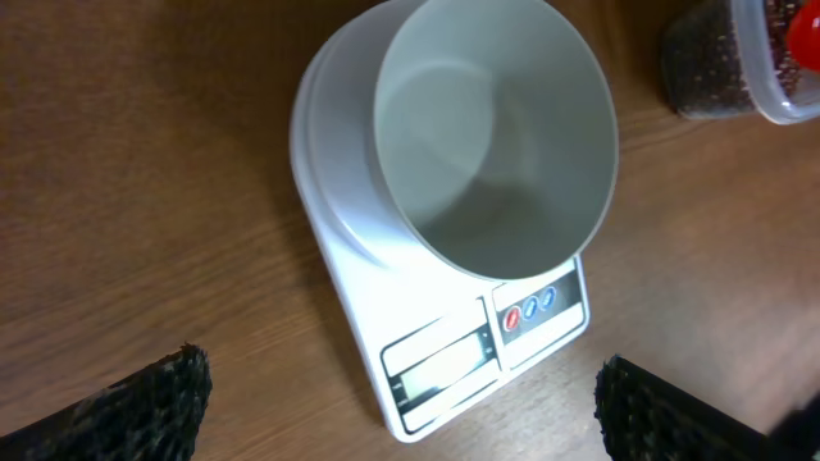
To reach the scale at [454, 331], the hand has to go right.
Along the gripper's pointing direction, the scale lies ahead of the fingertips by 11.1 centimeters.
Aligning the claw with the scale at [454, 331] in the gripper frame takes 2.5 centimeters right and 7.9 centimeters down.
